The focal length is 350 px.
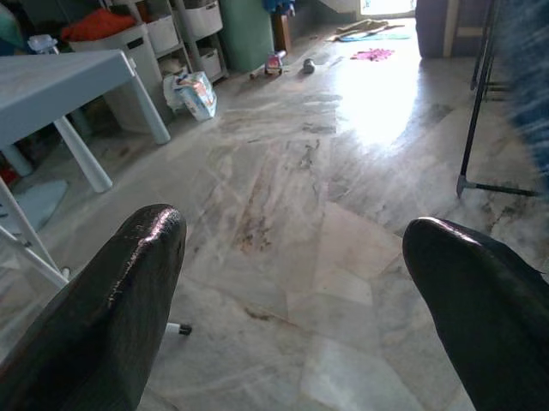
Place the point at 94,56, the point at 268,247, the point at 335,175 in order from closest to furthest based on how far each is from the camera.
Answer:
the point at 94,56, the point at 268,247, the point at 335,175

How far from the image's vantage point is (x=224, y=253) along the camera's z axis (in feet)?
3.791

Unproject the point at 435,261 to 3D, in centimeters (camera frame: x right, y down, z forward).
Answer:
(3.9, 1.4, 8.8)

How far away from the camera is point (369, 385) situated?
2.559 feet

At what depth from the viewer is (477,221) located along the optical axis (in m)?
1.081

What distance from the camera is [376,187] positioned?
129.0 centimetres

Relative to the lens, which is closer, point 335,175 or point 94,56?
point 94,56

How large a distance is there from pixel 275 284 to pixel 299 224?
0.842 feet

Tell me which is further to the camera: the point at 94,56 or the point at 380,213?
the point at 380,213

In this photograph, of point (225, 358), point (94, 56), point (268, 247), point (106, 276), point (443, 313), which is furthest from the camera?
point (268, 247)

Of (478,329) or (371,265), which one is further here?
(371,265)

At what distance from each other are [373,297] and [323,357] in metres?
0.210

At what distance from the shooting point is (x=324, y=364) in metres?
0.832

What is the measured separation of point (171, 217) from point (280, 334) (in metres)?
0.880

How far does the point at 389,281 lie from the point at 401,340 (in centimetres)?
17.2

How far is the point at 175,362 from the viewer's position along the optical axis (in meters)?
0.901

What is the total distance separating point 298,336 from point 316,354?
6.3 cm

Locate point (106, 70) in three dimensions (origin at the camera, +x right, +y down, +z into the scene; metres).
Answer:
(-0.271, -0.213, 0.549)

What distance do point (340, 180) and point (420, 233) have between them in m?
1.278

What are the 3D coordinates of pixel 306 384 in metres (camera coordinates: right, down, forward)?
(0.065, 0.417, 0.807)

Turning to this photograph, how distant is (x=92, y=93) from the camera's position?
530 millimetres

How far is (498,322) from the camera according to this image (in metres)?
0.067

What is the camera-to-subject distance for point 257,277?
3.453 feet
